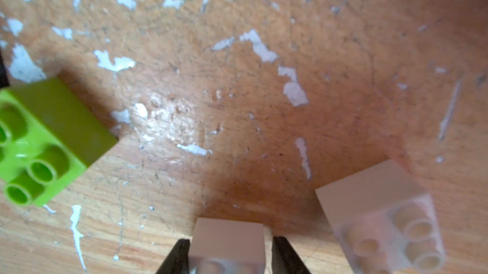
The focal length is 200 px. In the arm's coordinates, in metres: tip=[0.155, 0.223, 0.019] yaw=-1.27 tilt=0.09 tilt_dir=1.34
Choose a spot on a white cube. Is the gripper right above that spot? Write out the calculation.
White cube: at (227, 251)
Going straight down, the gripper lands at: (233, 249)
Gap right in the picture ≈ -0.001 m
Gap up in the picture ≈ 0.010 m
Picture right, in the arm's axes = (cos(yaw), sin(yaw)) = (cos(-1.27), sin(-1.27)) = (0.296, -0.955)
Picture up, in the arm's axes = (-sin(yaw), cos(yaw)) = (0.955, 0.296)
Move = gap right × picture right + gap up × picture up = -0.001 × (0.296, -0.955) + 0.010 × (0.955, 0.296) = (0.009, 0.004) m
Target = tip + move = (0.155, 0.223) + (0.009, 0.004) = (0.164, 0.227) m
Distance to move = √(0.009² + 0.004²) = 0.010 m
Lined up (within 0.02 m)? 0.010 < 0.02, so yes
